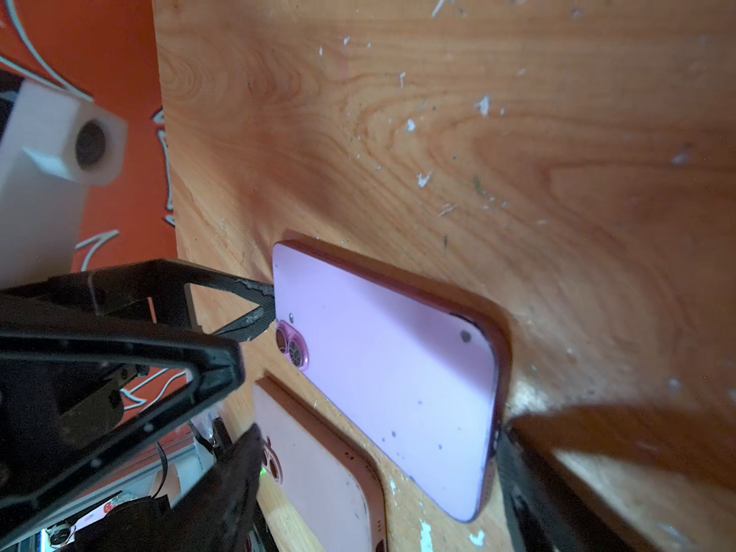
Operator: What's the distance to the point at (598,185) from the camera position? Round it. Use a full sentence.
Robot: The estimated depth of the point at (598,185) from the camera is 7 centimetres.
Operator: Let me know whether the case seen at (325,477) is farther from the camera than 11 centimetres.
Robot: Yes.
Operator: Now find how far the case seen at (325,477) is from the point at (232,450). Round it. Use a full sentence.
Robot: The distance separating the point at (232,450) and the case seen at (325,477) is roughly 11 centimetres.
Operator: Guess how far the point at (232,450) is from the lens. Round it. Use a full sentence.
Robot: Seen from the camera, the point at (232,450) lies at a depth of 8 centimetres.
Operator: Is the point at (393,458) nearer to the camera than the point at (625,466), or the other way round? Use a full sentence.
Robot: Measured from the camera, the closer of the point at (625,466) and the point at (393,458) is the point at (625,466).
